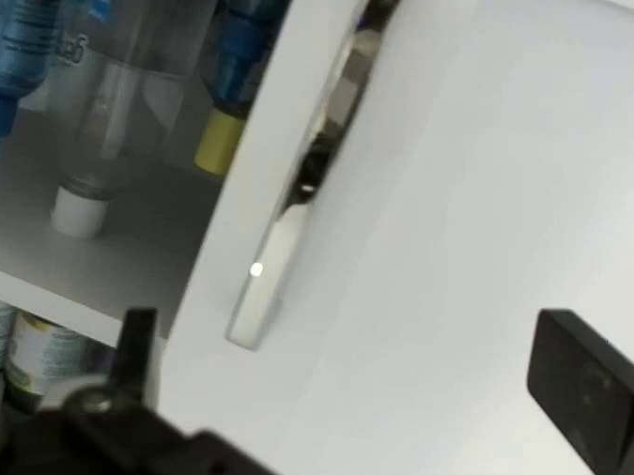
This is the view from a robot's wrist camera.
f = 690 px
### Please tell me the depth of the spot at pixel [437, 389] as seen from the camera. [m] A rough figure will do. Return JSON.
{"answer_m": 0.28}

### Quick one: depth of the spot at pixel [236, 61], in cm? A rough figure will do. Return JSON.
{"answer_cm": 34}

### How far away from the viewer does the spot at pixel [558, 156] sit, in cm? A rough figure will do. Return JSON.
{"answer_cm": 25}

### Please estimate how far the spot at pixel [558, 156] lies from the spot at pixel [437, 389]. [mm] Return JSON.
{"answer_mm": 97}

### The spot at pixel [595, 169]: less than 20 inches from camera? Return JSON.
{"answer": true}

